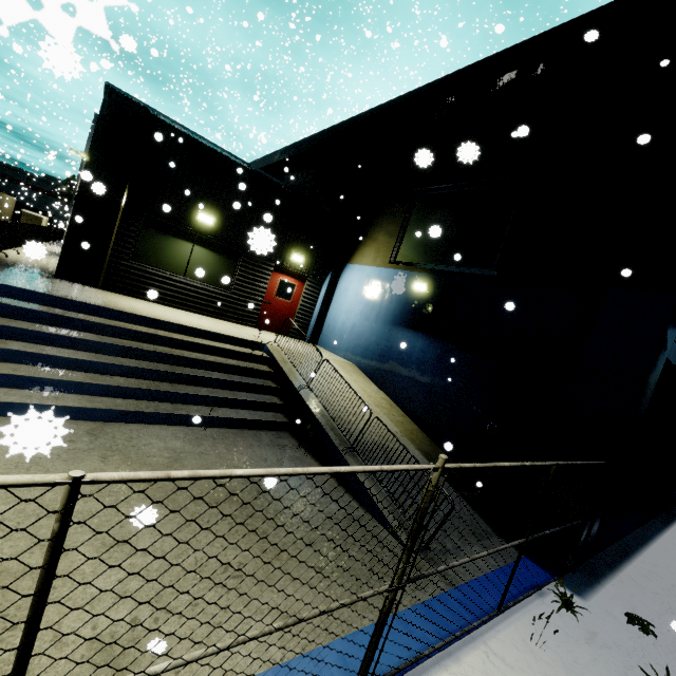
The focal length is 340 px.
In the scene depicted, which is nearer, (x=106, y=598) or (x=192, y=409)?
(x=106, y=598)

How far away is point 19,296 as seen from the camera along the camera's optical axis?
21.5 ft

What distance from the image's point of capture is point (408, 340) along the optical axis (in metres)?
10.3

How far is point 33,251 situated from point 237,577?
352cm

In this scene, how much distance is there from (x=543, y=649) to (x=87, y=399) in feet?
24.3

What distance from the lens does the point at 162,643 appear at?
7.09 feet

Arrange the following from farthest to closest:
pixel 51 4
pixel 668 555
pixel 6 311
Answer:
1. pixel 668 555
2. pixel 6 311
3. pixel 51 4

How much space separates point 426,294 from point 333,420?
5.11 m

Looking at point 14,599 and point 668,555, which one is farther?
point 668,555

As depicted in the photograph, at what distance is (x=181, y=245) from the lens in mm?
10477

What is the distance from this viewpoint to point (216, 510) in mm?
4461

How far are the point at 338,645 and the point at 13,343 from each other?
6.74m

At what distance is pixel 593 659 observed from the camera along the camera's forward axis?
4.11m

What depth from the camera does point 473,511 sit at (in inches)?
264

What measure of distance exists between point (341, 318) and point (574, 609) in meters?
9.96

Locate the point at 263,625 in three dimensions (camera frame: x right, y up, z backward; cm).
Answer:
(-69, -268, -315)

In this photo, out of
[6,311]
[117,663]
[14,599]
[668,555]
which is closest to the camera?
[117,663]

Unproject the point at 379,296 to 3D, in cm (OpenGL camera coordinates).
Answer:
(144, 144, -1168)

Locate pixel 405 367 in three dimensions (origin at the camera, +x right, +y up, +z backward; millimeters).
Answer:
(2018, -874, -10172)

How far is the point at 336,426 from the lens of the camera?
23.9 ft

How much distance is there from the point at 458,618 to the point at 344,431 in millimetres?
3723

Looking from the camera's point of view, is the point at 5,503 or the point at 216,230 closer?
the point at 5,503

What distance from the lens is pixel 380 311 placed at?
37.7 ft
